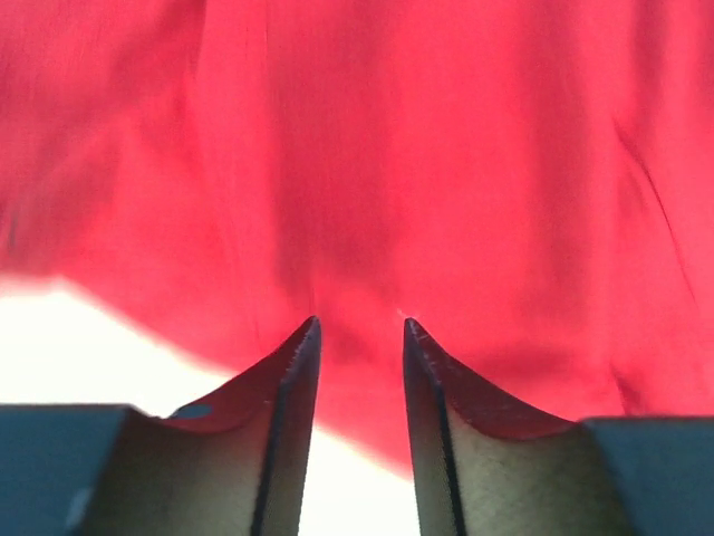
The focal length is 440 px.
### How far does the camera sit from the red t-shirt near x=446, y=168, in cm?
14.6 cm

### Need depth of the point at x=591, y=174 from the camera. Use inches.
5.9 in

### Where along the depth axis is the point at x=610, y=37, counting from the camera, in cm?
12.6 cm

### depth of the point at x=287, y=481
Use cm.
8.8 cm

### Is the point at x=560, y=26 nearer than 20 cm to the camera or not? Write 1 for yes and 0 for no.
1

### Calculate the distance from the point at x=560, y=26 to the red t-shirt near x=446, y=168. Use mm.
52 mm

